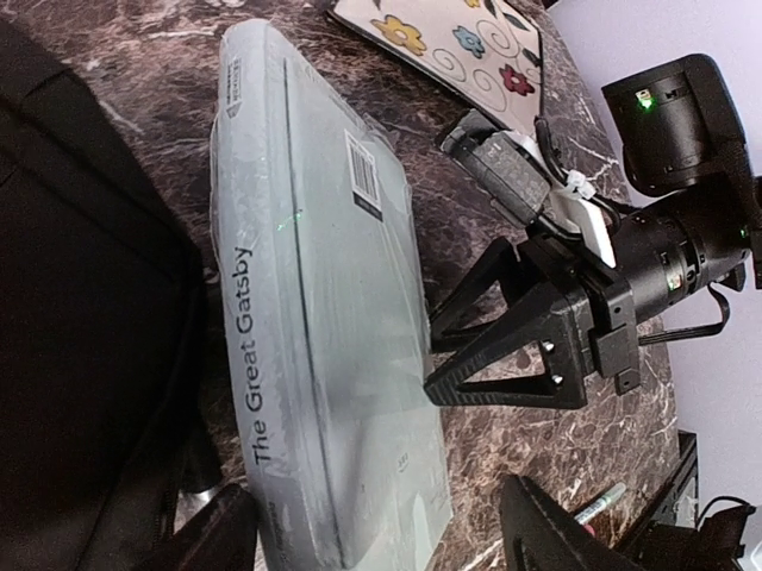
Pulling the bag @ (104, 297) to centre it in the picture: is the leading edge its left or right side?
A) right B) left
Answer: A
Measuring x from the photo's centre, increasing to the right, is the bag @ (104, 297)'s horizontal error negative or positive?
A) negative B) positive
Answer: A
